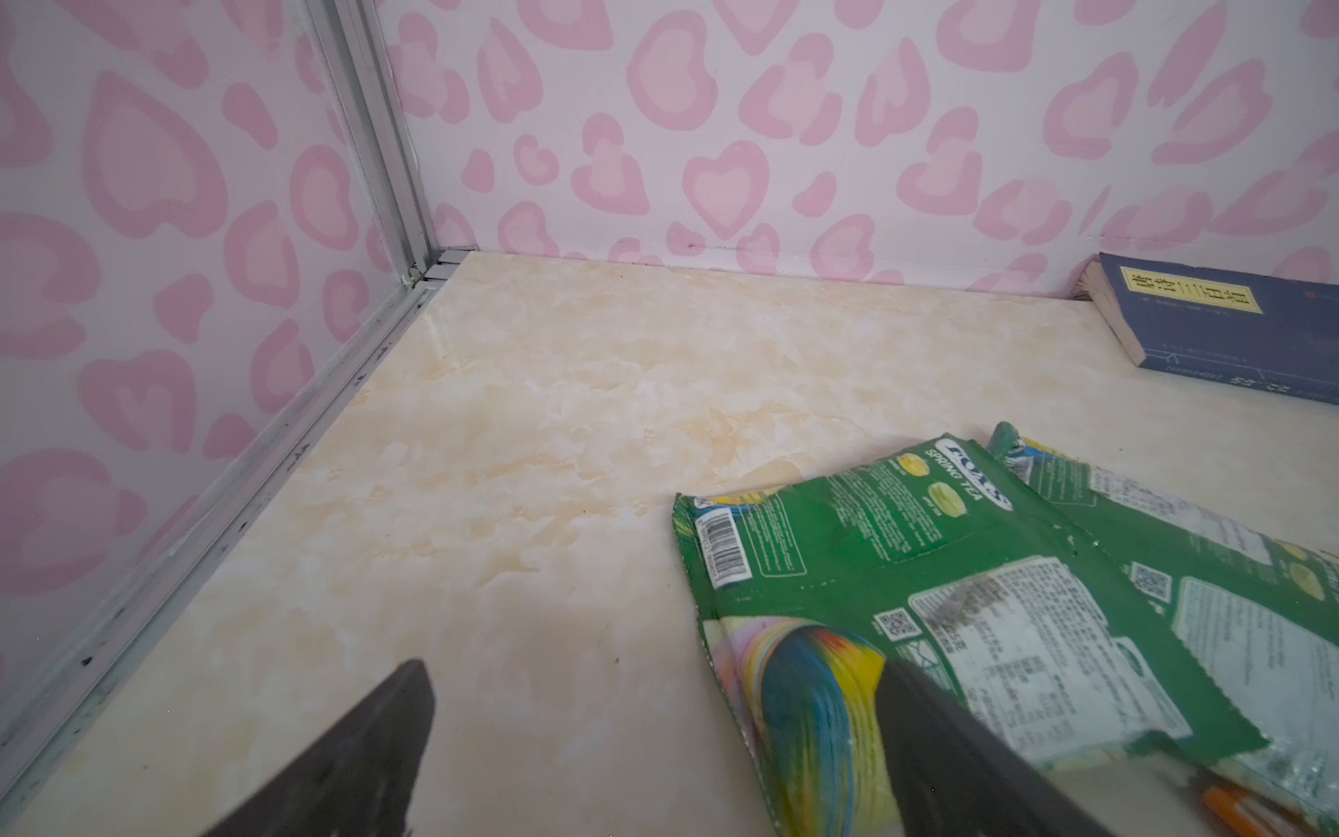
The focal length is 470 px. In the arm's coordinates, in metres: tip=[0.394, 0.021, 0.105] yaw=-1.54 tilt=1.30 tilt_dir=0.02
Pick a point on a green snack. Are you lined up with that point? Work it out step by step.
Green snack: at (913, 559)
Spot straight below the gripper: (638, 804)
Error right in the image ~ 0.112 m
Error up in the image ~ 0.069 m
Image right, in the arm's axes = (cos(yaw), sin(yaw)) = (cos(-1.54), sin(-1.54)) = (0.031, -1.000)
Image up, in the arm's axes = (-sin(yaw), cos(yaw)) = (1.000, 0.031)
Move = error right * image right + error up * image up = 0.112 * (0.031, -1.000) + 0.069 * (1.000, 0.031) = (0.072, -0.110) m
New position = tip + move = (0.394, 0.021) + (0.072, -0.110) = (0.466, -0.089) m
Length of the move = sqrt(0.072**2 + (-0.110)**2) = 0.131 m
Lined up (within 0.02 m)? 0.131 >= 0.02, so no
